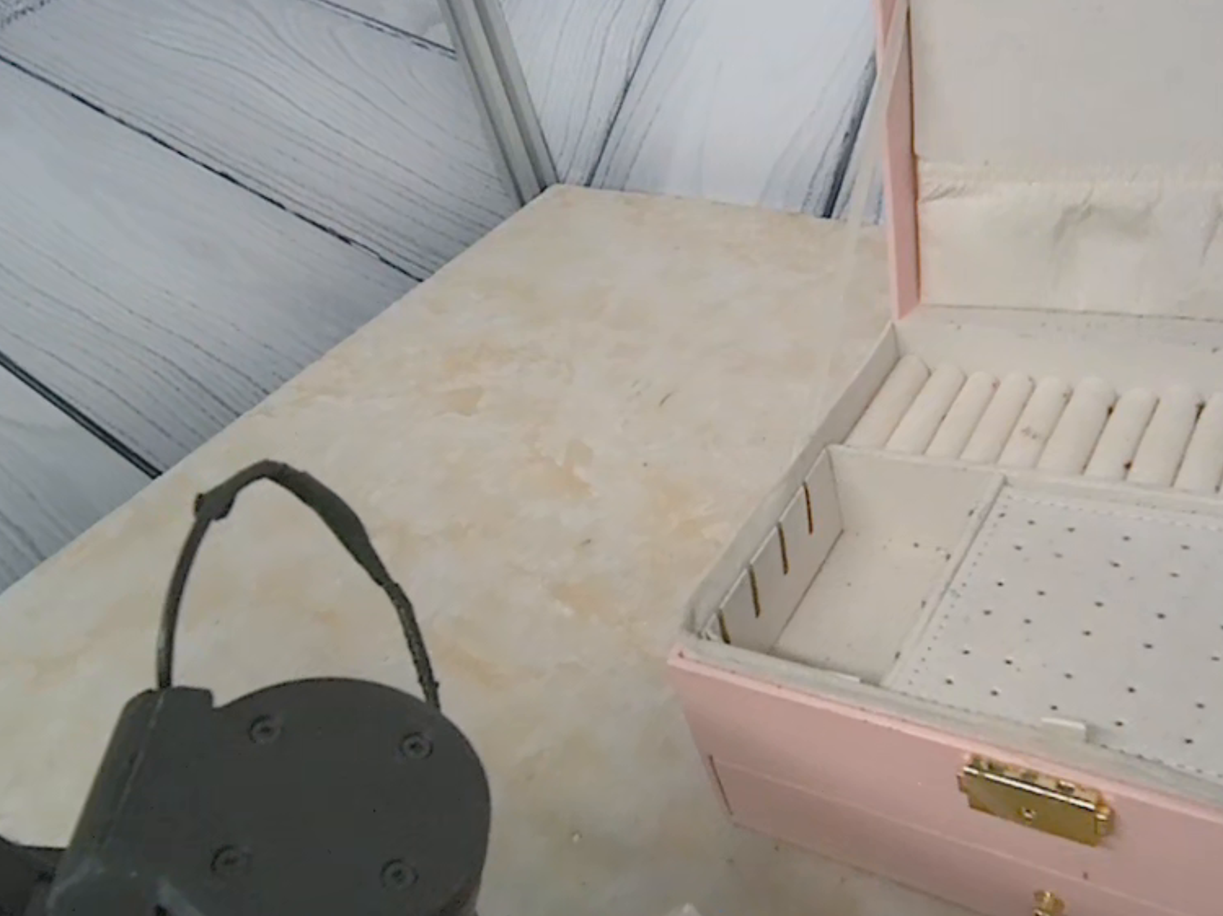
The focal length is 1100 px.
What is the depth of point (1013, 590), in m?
0.309
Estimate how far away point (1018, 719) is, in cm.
26.9
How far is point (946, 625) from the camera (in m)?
0.305
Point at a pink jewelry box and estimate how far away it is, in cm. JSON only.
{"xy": [1160, 625], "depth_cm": 28.7}
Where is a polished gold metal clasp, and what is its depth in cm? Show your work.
Location: (1018, 794)
Edges: (959, 776), (1111, 824)
Size in the image = sqrt((1111 - 959)^2 + (824 - 776)^2) = 159 px
True size: about 3.7 cm
Depth = focal length * true size / size in the image = 1100 * 3.7 / 159 = 25.6 cm
